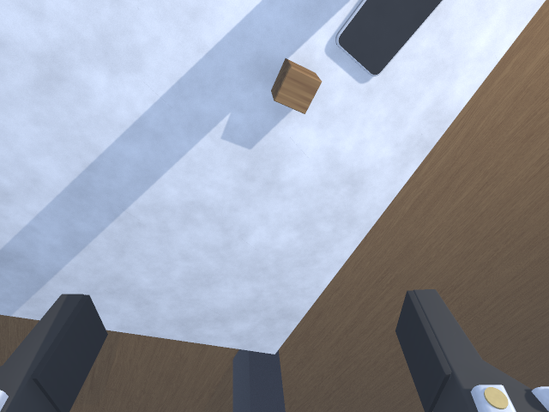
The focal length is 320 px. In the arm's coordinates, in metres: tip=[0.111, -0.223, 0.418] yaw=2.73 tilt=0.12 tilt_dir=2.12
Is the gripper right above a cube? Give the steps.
Cube: pixel (295, 86)
Where the gripper would land: (239, 69)
Offset right in the image ≈ 0.059 m
Offset up in the image ≈ -0.009 m
Image right, in the arm's axes = (cos(yaw), sin(yaw)) = (cos(2.73), sin(2.73)) = (-0.916, 0.400)
Image up, in the arm's axes = (-sin(yaw), cos(yaw)) = (-0.400, -0.916)
Move = offset right * image right + offset up * image up = 0.059 * (-0.916, 0.400) + (-0.009) * (-0.400, -0.916) = (-0.050, 0.032) m
Target = tip + move = (0.111, -0.223) + (-0.050, 0.032) = (0.061, -0.191) m
Distance to move = sqrt((-0.050)^2 + 0.032^2) = 0.059 m
Lined up (within 0.02 m)? 0.059 >= 0.02, so no
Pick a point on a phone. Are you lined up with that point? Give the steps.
Phone: pixel (382, 30)
Where the gripper would land: (239, 69)
Offset right in the image ≈ 0.157 m
Offset up in the image ≈ 0.036 m
Image right, in the arm's axes = (cos(yaw), sin(yaw)) = (cos(2.73), sin(2.73)) = (-0.916, 0.400)
Image up, in the arm's axes = (-sin(yaw), cos(yaw)) = (-0.400, -0.916)
Move = offset right * image right + offset up * image up = 0.157 * (-0.916, 0.400) + 0.036 * (-0.400, -0.916) = (-0.158, 0.030) m
Target = tip + move = (0.111, -0.223) + (-0.158, 0.030) = (-0.047, -0.193) m
Distance to move = sqrt((-0.158)^2 + 0.030^2) = 0.161 m
Lined up (within 0.02 m)? 0.161 >= 0.02, so no
